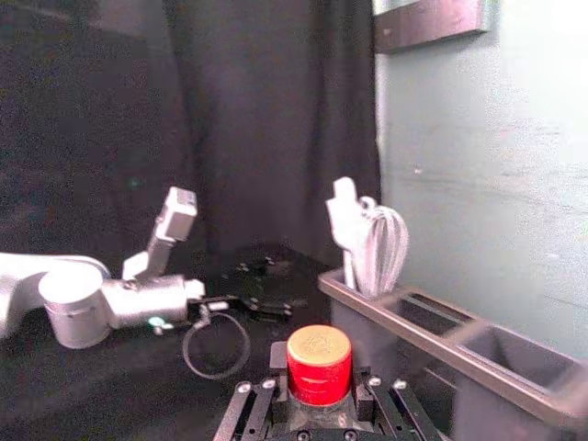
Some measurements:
Depth reading at the point at <494, 67>? No need to be exact. About 72 centimeters.
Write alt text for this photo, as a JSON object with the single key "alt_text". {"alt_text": "A gripper holds a red-capped object near a divided bin with a bundled white cable in it, with a white robot arm and a black curtain behind."}
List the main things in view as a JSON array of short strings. ["white robot arm", "black gripper", "object with a red cap", "bundled white cable", "divided bin with a brown rim", "black curtain", "pale wall"]
Range to the red cap at pixel <319, 363>? No need to be exact. About 13 centimeters.
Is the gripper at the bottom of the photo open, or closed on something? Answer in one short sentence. It is closed on an object with a red cap.
Given the point at <412, 37> and the point at <241, 227>, return the one closer to the camera. The point at <412, 37>.
